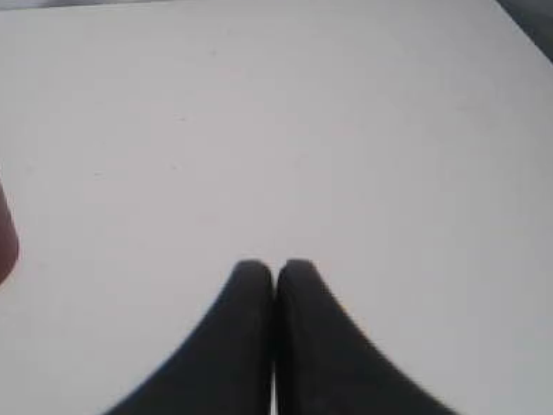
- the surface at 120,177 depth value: 44.9 centimeters
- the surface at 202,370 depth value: 8.2 centimeters
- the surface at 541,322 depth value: 34.9 centimeters
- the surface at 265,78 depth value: 55.0 centimeters
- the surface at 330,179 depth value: 44.1 centimeters
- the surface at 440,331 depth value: 34.5 centimeters
